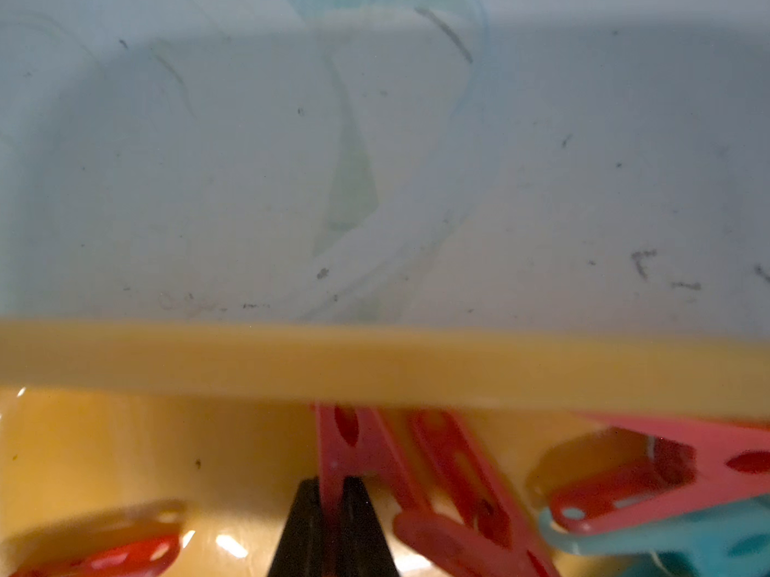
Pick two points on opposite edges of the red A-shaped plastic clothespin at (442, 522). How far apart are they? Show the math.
Actual size ~ 2.8 cm
Endpoints: (407, 544), (505, 484)
Size in the image = sqrt((505 - 407)**2 + (544 - 484)**2) = 115 px
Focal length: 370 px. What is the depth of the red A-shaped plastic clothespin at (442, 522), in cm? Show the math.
Distance from the camera = focal length * actual size / size in the image = 370 * 2.8 / 115 = 9.0 cm
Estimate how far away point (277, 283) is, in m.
0.10
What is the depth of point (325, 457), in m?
0.09
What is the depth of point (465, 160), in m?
0.09
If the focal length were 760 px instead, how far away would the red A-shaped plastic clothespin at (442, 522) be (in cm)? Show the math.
Distance from the camera = focal length * actual size / size in the image = 760 * 2.8 / 115 = 18.5 cm
